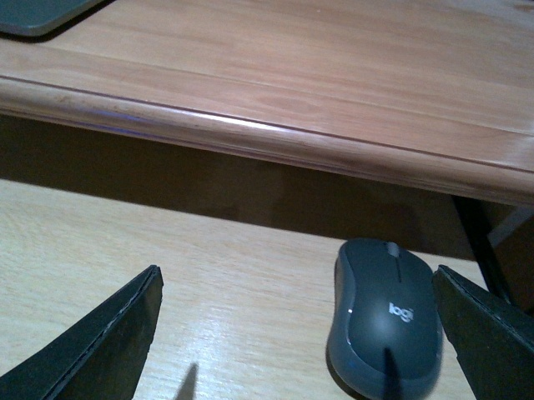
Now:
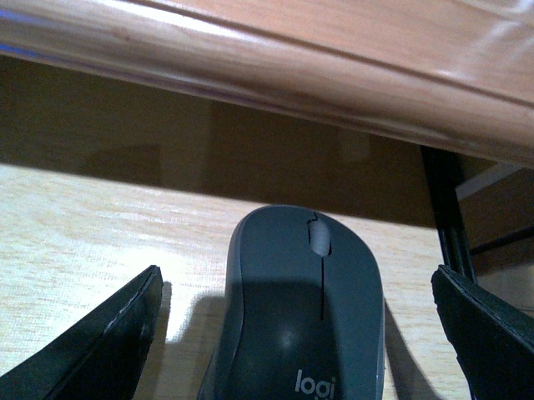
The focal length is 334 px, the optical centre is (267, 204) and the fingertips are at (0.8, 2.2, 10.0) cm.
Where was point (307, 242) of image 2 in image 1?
[386, 250]
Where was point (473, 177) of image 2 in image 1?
[498, 224]
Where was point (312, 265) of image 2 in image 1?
[391, 260]
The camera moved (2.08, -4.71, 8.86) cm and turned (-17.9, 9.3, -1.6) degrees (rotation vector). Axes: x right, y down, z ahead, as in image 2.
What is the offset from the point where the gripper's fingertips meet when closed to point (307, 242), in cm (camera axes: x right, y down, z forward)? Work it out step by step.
In image 1: (386, 250)
Lens distortion: small
With the camera's turn undone = (386, 250) rotated by (17.9, -9.3, 1.6) degrees = (328, 147)
Parallax in y = 147 − 242 = -95 px
Pixels from centre = 147 − 204 = -57 px
Depth = (focal length × move down − pixels from centre × move ahead) / parallax = (334 × (-4.71) − (-57) × 8.86) / (-95) = (-1573.14 − (-505.02)) / (-95) = -1068.12 / (-95) = 11.2 cm
Right of the camera = (x − centre x) × depth / focal length = (307 − 267) × 11.2 / 334 = 1.3 cm
Down from the camera = (y − centre y) × depth / focal length = (242 − 204) × 11.2 / 334 = 1.3 cm
Offset = (right, down, depth) − fingertips = (1.3, 1.3, 11.2) − (0.8, 2.2, 10.0) = (0.5, -0.9, 1.2) cm
Between the fingers? maybe
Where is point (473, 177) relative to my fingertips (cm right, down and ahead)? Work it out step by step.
In image 1: (498, 224)
Lens distortion: small
With the camera's turn undone = (498, 224) rotated by (17.9, -9.3, 1.6) degrees = (431, 126)
Parallax in y = 126 − 177 = -51 px
Pixels from centre = 126 − 204 = -78 px
Depth = (focal length × move down − pixels from centre × move ahead) / parallax = (334 × (-4.71) − (-78) × 8.86) / (-51) = (-1573.14 − (-691.08)) / (-51) = -882.06 / (-51) = 17.3 cm
Right of the camera ≈ 10.9 cm
Down from the camera ≈ -1.4 cm
Offset = (right, down, depth) − fingertips = (10.9, -1.4, 17.3) − (0.8, 2.2, 10.0) = (10.1, -3.6, 7.3) cm
Between the fingers? no
